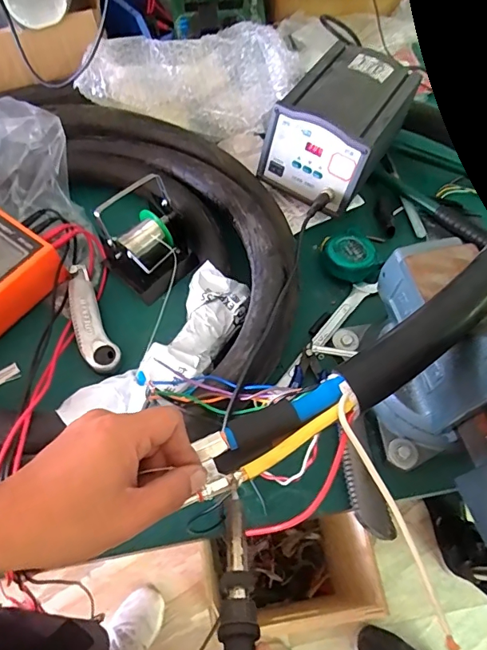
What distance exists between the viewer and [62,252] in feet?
1.81

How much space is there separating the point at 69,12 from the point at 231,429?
681 millimetres

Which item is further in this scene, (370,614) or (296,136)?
(370,614)

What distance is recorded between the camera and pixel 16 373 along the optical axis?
509 millimetres

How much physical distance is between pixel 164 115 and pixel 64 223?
0.23 metres

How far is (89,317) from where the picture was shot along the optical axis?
1.691 feet

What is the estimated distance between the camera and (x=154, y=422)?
0.27 meters

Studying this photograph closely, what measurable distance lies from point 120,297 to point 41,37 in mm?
440

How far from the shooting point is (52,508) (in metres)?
0.24

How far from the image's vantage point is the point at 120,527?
0.25 meters

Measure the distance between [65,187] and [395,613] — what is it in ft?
4.08

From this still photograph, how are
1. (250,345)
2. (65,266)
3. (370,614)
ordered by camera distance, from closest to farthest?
(250,345), (65,266), (370,614)

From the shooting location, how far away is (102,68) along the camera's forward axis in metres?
0.66

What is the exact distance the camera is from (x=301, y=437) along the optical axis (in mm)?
322

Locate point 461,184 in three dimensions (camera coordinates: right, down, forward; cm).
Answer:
(31.9, -20.6, 66.5)

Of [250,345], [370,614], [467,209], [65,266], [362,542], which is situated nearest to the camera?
[250,345]

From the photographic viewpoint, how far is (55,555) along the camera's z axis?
0.791 feet

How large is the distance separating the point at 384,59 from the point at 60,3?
45.6cm

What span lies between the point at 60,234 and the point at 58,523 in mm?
410

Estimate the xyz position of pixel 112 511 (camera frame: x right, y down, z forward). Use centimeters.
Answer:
(-7.1, 10.2, 24.9)

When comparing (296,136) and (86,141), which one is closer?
(296,136)

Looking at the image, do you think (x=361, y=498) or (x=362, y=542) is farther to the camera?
(x=362, y=542)

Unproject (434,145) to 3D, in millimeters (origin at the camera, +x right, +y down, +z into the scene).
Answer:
(283, -265, 674)
